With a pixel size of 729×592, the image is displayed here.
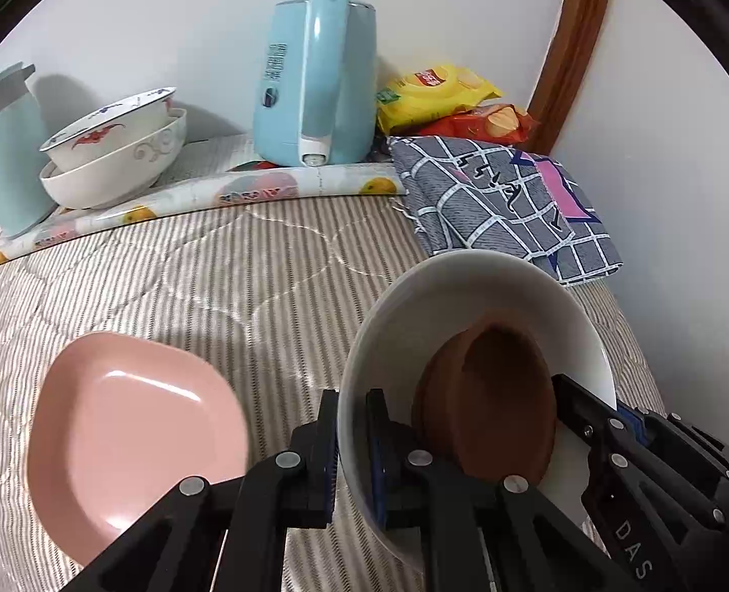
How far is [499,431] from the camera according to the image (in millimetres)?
112

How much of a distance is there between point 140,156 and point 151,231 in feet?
0.26

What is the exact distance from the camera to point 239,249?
0.25m

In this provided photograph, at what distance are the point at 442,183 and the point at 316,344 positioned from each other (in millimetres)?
176

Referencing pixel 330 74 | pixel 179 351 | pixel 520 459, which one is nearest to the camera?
pixel 520 459

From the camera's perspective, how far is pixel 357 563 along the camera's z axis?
0.13m

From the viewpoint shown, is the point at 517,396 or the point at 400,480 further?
the point at 517,396

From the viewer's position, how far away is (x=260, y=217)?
11.15 inches

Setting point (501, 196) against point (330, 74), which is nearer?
point (330, 74)

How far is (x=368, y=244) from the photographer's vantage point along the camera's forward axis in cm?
28.0

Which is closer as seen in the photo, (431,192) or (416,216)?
(431,192)

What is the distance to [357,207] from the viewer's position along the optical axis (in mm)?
309

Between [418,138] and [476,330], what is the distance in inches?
10.19

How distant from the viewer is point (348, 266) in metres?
0.26

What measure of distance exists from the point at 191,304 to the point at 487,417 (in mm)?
213

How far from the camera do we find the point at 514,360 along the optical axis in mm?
120

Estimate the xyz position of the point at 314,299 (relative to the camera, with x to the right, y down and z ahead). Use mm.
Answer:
(-38, 3, 234)

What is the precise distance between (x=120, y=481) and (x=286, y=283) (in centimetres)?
19.2

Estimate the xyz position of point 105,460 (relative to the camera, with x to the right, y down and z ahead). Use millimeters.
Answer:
(-165, 101, 126)

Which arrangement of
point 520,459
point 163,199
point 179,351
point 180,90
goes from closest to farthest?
1. point 520,459
2. point 179,351
3. point 163,199
4. point 180,90

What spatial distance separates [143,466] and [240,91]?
0.45 metres

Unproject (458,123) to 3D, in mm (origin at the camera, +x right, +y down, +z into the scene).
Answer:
(122, -223, 346)

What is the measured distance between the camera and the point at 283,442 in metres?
0.17
